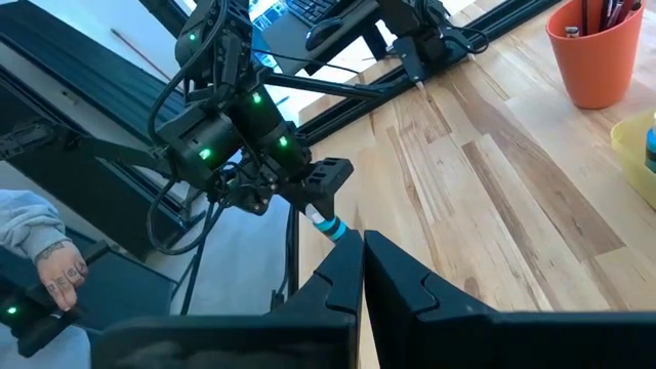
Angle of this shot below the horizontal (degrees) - 37°
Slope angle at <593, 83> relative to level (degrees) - 83°
